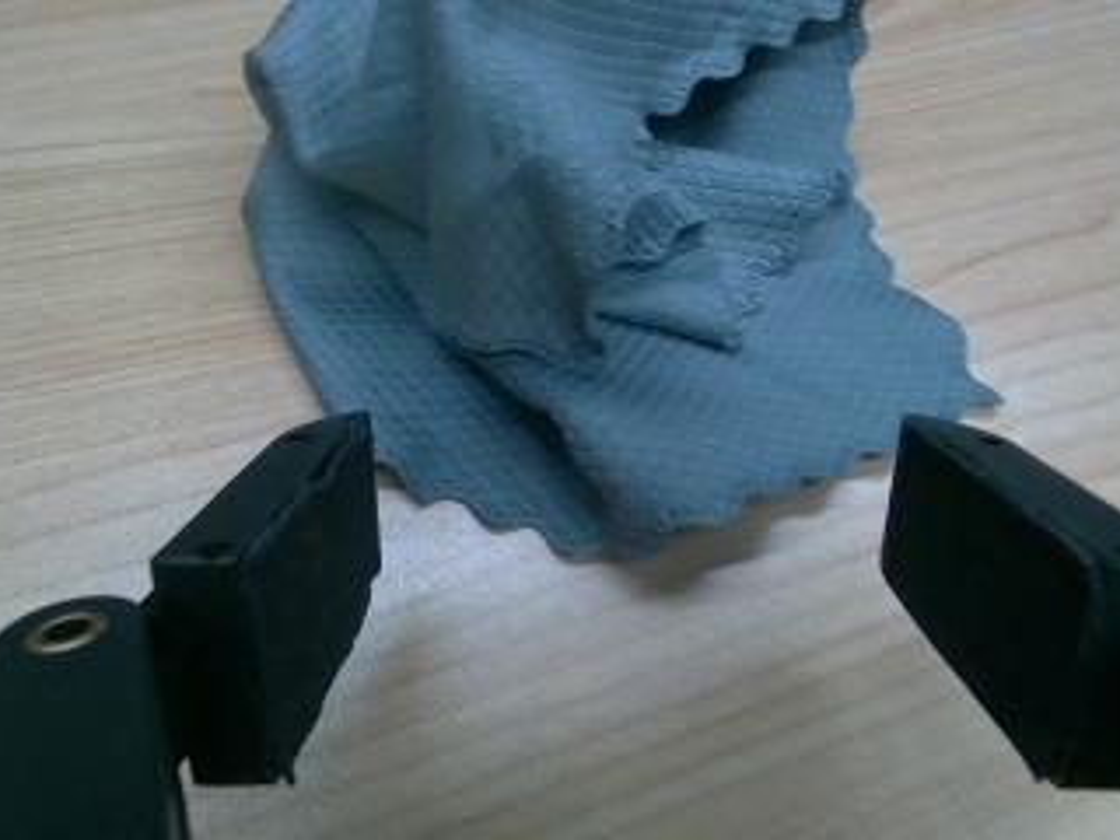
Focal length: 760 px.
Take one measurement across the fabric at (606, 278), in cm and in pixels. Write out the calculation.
Real size ≈ 12.4 cm
Edges: (264, 278), (890, 278)
Apparent size = 890 - 264 = 626 px
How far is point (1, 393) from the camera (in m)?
0.132
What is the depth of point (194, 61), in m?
0.184
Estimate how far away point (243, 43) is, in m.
0.188
